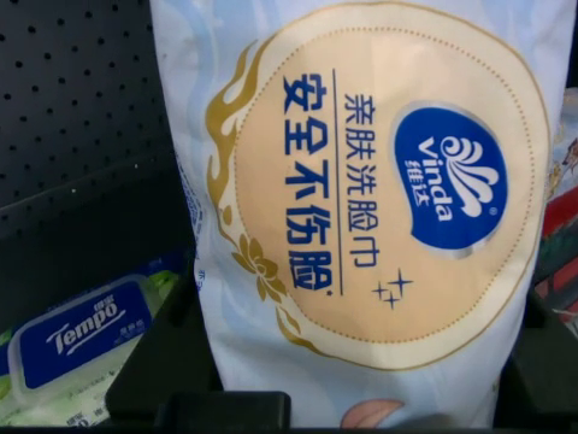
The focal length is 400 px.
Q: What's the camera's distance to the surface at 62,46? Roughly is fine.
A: It's roughly 36 centimetres from the lens.
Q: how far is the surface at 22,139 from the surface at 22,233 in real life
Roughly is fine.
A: Close to 12 centimetres.
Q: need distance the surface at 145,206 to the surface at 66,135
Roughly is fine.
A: Best guess: 11 centimetres.
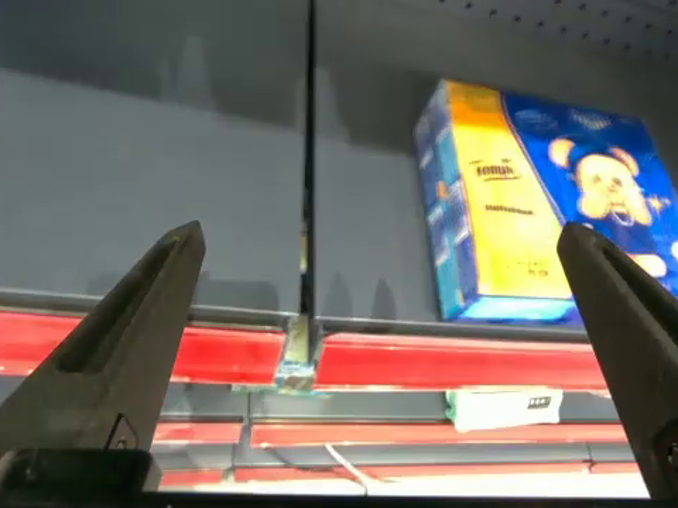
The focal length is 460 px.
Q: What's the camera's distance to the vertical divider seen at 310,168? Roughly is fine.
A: It's roughly 31 centimetres from the lens.
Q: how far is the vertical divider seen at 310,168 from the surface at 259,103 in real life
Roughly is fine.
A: Close to 6 centimetres.
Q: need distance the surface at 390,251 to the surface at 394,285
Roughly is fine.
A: Best guess: 2 centimetres.
